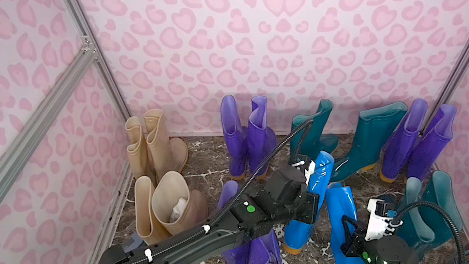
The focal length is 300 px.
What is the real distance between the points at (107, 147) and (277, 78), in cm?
65.4
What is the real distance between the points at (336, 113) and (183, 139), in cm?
61.7
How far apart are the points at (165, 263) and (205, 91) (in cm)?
78.8
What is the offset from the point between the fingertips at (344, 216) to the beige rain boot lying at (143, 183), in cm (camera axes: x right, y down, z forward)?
-51.3, -8.2, 1.4
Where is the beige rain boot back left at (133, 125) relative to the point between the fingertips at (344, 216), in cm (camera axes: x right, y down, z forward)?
-59.2, -24.3, 13.8
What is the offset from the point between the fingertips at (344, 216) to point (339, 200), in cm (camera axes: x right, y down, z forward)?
-1.5, -4.1, -1.3
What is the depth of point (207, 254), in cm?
49.3
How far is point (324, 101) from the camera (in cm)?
95.2
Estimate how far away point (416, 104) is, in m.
0.951
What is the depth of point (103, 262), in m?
0.440
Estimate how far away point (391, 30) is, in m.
0.955
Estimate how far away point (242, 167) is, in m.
1.067
